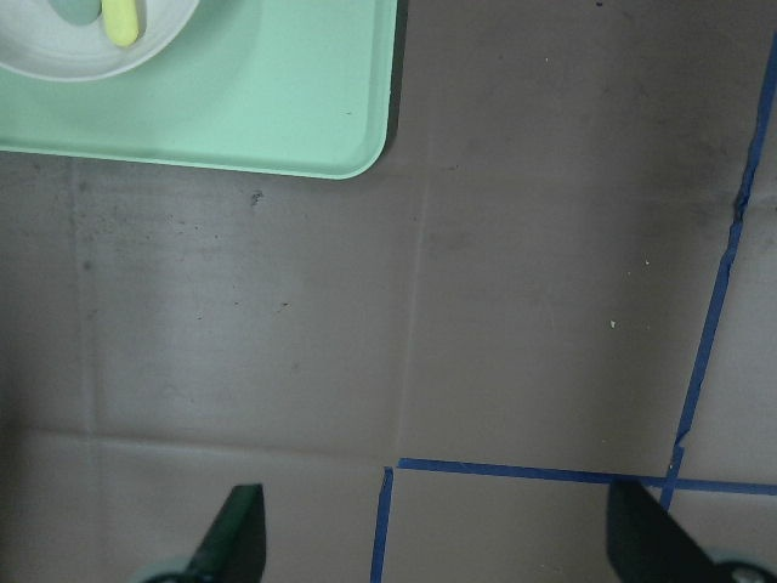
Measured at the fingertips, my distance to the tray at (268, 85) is 31.4 cm.
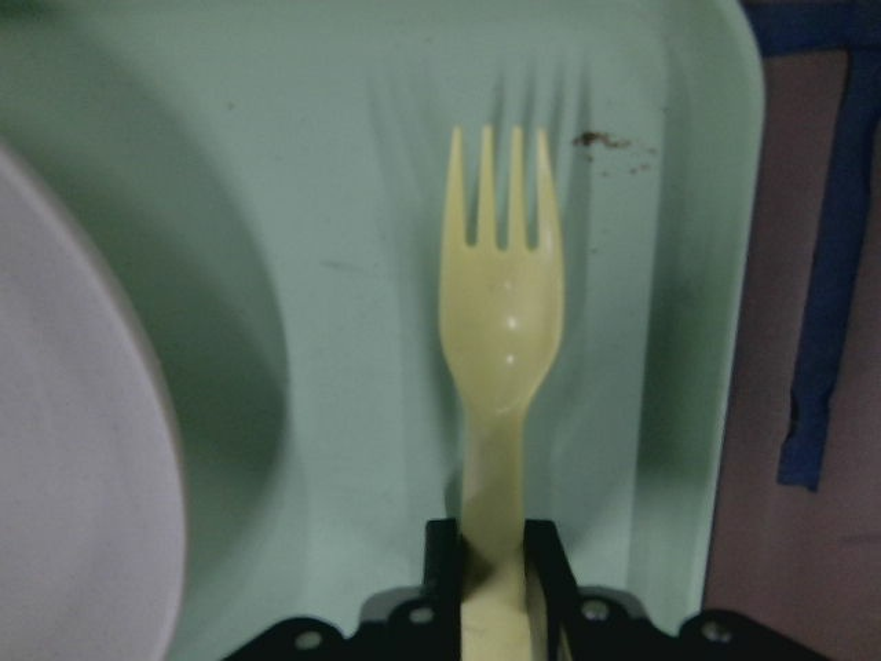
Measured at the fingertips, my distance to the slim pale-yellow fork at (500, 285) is 7.3 cm.
